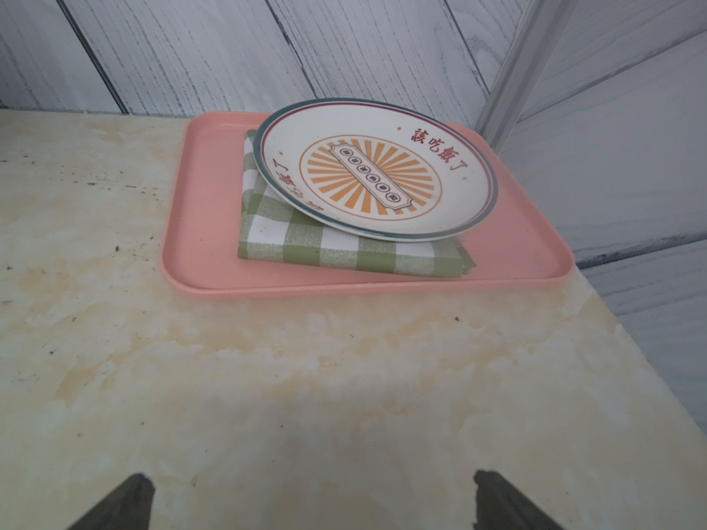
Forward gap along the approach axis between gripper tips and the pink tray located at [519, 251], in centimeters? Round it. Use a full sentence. The axial distance from the jaws to the pink tray located at [519, 251] is 19 centimeters.
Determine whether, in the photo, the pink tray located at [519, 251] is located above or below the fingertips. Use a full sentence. In the photo, the pink tray located at [519, 251] is above the fingertips.
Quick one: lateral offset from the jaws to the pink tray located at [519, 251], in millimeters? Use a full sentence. Laterally, the pink tray located at [519, 251] lies away from the gripper tips by 156 millimeters to the right.
